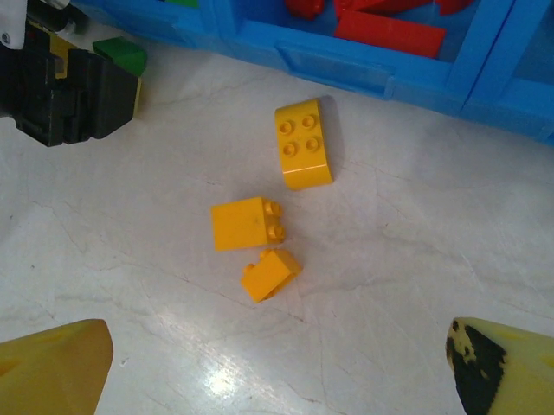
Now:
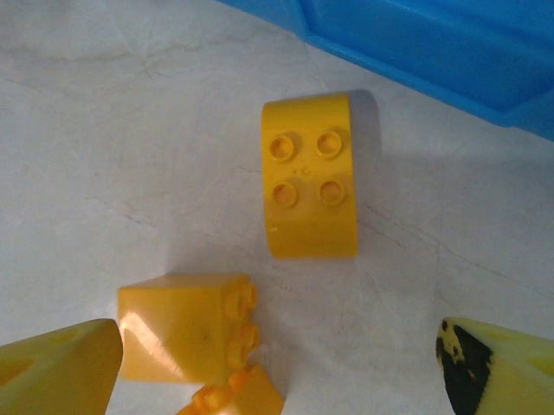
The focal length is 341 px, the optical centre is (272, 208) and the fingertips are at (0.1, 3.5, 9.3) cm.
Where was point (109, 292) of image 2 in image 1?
[200, 225]
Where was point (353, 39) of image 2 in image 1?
[311, 71]
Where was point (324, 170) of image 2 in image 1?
[307, 135]
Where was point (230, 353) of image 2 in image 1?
[269, 230]
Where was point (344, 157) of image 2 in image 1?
[317, 127]
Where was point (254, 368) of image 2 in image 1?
[283, 249]
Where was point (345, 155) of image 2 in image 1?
[317, 126]
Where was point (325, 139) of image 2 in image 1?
[306, 120]
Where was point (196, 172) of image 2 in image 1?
[243, 152]
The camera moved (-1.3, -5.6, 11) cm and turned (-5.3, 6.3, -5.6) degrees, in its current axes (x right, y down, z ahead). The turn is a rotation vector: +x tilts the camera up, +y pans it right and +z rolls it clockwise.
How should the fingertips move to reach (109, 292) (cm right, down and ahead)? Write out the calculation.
In image 1: (200, 225)
Lens distortion: small
Without the rotation = (200, 225) rotated by (5.3, -6.3, 5.6) degrees = (160, 184)
Shift in y = 184 − 292 = -108 px
Pixels from centre = 184 − 208 = -24 px
Depth = (focal length × move down − pixels from centre × move ahead) ÷ shift = (341 × (-5.6) − (-24) × 11) ÷ (-108) = (-1909.6 − (-264)) ÷ (-108) = -1645.6 ÷ (-108) = 15.2 cm
Right of the camera = (x − centre x) × depth ÷ focal length = (109 − 272) × 15.2 ÷ 341 = -7.3 cm
Down from the camera = (y − centre y) × depth ÷ focal length = (292 − 208) × 15.2 ÷ 341 = 3.7 cm
From the fingertips = (right, down, depth) − fingertips = (-7.3, 3.7, 15.2) − (0.1, 3.5, 9.3) = (-7.4, 0.2, 5.9) cm
Is that point where the fingertips would close? no
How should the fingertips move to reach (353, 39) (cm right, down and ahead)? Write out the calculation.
In image 1: (311, 71)
Lens distortion: small
Without the rotation = (311, 71) rotated by (5.3, -6.3, 5.6) degrees = (289, 37)
Shift in x = 289 − 353 = -64 px
Pixels from centre = 289 − 272 = 17 px
Depth = (focal length × move right − pixels from centre × move ahead) ÷ shift = (341 × (-1.3) − 17 × 11) ÷ (-64) = (-443.3 − 187) ÷ (-64) = -630.3 ÷ (-64) = 9.8 cm
Right of the camera = (x − centre x) × depth ÷ focal length = (353 − 272) × 9.8 ÷ 341 = 2.3 cm
Down from the camera = (y − centre y) × depth ÷ focal length = (39 − 208) × 9.8 ÷ 341 = -4.9 cm
From the fingertips = (right, down, depth) − fingertips = (2.3, -4.9, 9.8) − (0.1, 3.5, 9.3) = (2.2, -8.4, 0.5) cm
Is that point where the fingertips would close? no
